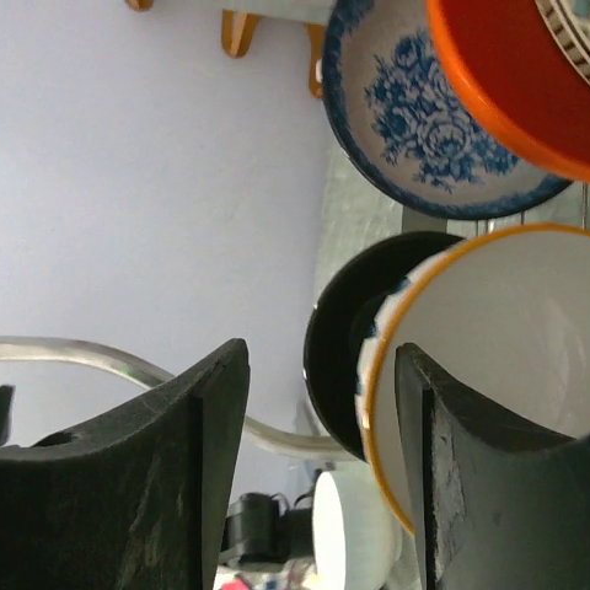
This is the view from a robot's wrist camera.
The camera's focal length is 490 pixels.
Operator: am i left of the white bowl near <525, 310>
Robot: Yes
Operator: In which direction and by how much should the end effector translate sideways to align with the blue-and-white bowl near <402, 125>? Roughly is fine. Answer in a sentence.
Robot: Centering the tool tip on the blue-and-white bowl near <402, 125> calls for a sideways translation of 3 centimeters right.
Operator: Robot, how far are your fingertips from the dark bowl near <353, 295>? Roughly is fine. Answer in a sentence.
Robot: The gap from the gripper tips to the dark bowl near <353, 295> is around 7 centimeters.
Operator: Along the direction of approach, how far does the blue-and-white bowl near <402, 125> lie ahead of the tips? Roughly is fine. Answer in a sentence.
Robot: Ignoring sideways offset, the blue-and-white bowl near <402, 125> is ahead of the fingertips along the gripper's axis by 13 centimeters.
